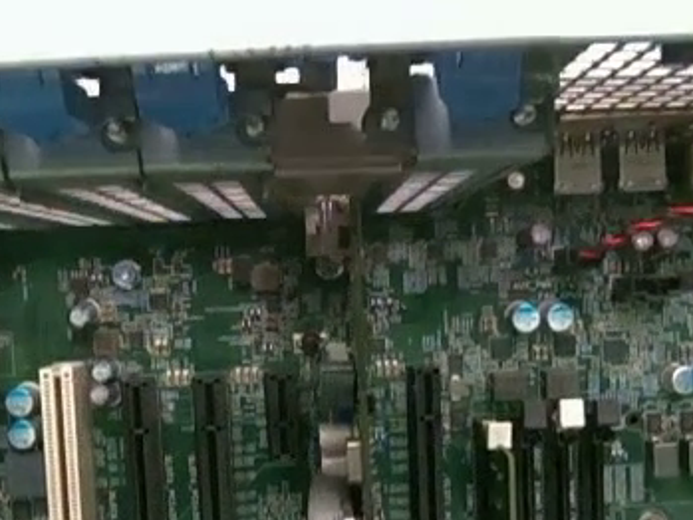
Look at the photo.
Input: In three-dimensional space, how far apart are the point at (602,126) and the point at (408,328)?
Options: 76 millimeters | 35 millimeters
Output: 76 millimeters
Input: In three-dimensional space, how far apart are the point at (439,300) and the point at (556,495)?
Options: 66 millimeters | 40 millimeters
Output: 66 millimeters
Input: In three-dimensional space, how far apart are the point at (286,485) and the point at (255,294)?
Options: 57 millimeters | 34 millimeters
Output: 57 millimeters
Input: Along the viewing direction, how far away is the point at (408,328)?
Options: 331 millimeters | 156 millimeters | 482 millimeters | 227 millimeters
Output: 227 millimeters
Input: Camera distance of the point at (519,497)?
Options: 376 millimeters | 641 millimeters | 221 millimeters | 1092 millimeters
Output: 221 millimeters
